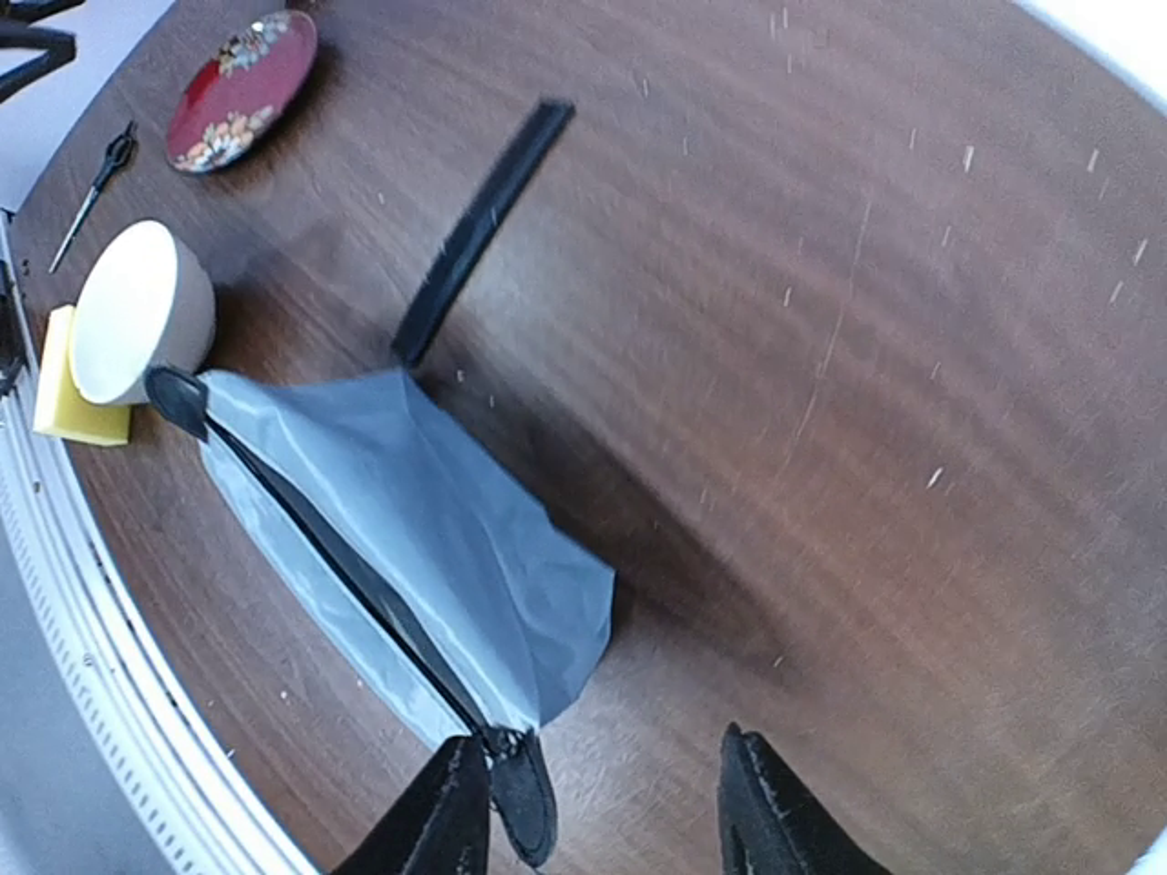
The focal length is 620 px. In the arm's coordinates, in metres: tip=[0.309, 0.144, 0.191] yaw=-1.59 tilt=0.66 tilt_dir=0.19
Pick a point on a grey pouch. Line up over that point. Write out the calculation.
Grey pouch: at (403, 529)
Where the gripper would land: (666, 645)
Gap right in the picture ≈ -0.077 m
Gap up in the picture ≈ 0.048 m
Picture right, in the arm's axes = (cos(yaw), sin(yaw)) = (cos(-1.59), sin(-1.59)) = (-0.019, -1.000)
Picture up, in the arm's axes = (-sin(yaw), cos(yaw)) = (1.000, -0.019)
Move = gap right * picture right + gap up * picture up = -0.077 * (-0.019, -1.000) + 0.048 * (1.000, -0.019) = (0.049, 0.076) m
New position = tip + move = (0.309, 0.144) + (0.049, 0.076) = (0.358, 0.220) m
Length of the move = sqrt(0.049^2 + 0.076^2) = 0.090 m
Lined up before the move (within 0.02 m)? 0.090 >= 0.02, so no
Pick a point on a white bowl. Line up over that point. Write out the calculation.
White bowl: at (137, 310)
Where the gripper would land: (666, 645)
Gap right in the picture ≈ -0.306 m
Gap up in the picture ≈ 0.181 m
Picture right, in the arm's axes = (cos(yaw), sin(yaw)) = (cos(-1.59), sin(-1.59)) = (-0.019, -1.000)
Picture up, in the arm's axes = (-sin(yaw), cos(yaw)) = (1.000, -0.019)
Move = gap right * picture right + gap up * picture up = -0.306 * (-0.019, -1.000) + 0.181 * (1.000, -0.019) = (0.187, 0.303) m
New position = tip + move = (0.309, 0.144) + (0.187, 0.303) = (0.496, 0.447) m
Length of the move = sqrt(0.187^2 + 0.303^2) = 0.356 m
Lined up before the move (within 0.02 m)? 0.356 >= 0.02, so no
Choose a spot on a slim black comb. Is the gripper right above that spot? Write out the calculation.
Slim black comb: at (478, 236)
Where the gripper would land: (666, 645)
Gap right in the picture ≈ -0.088 m
Gap up in the picture ≈ 0.206 m
Picture right, in the arm's axes = (cos(yaw), sin(yaw)) = (cos(-1.59), sin(-1.59)) = (-0.019, -1.000)
Picture up, in the arm's axes = (-sin(yaw), cos(yaw)) = (1.000, -0.019)
Move = gap right * picture right + gap up * picture up = -0.088 * (-0.019, -1.000) + 0.206 * (1.000, -0.019) = (0.208, 0.084) m
New position = tip + move = (0.309, 0.144) + (0.208, 0.084) = (0.517, 0.228) m
Length of the move = sqrt(0.208^2 + 0.084^2) = 0.224 m
Lined up (within 0.02 m)? 0.224 >= 0.02, so no
